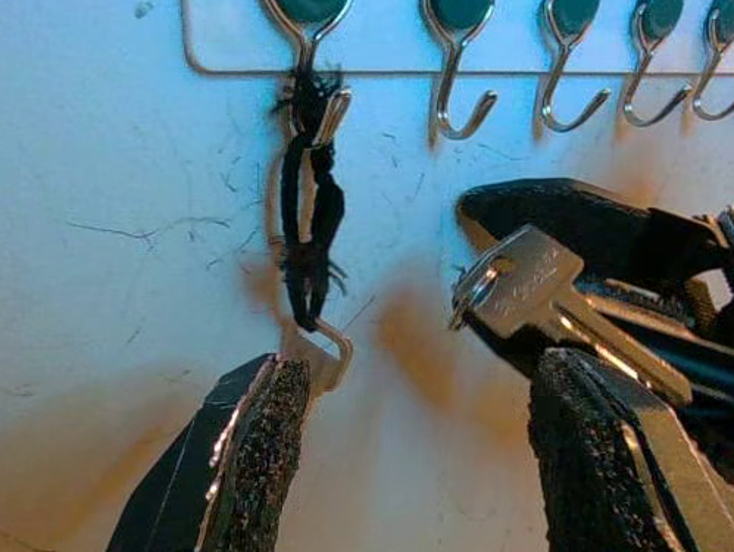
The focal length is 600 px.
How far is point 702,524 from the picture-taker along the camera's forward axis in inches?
2.50

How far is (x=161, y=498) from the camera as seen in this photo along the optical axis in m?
0.07

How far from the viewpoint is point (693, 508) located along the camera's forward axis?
0.07 m

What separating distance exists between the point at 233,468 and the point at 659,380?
6.5 centimetres

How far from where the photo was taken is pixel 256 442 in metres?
0.08

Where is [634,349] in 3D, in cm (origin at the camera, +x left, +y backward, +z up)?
(-4.2, -9.5, -1.2)

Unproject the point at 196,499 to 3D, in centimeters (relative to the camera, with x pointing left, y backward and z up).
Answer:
(2.0, -6.8, -2.6)

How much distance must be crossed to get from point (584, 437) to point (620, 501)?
0.034 feet

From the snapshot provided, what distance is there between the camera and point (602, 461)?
0.07 m

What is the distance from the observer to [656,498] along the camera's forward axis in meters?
0.07

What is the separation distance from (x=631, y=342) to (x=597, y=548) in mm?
36

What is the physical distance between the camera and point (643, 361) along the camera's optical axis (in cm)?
9.4

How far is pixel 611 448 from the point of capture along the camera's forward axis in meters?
0.07

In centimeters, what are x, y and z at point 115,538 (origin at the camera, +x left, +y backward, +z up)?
(3.0, -6.9, -3.1)

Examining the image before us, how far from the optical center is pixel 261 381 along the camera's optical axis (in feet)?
0.31
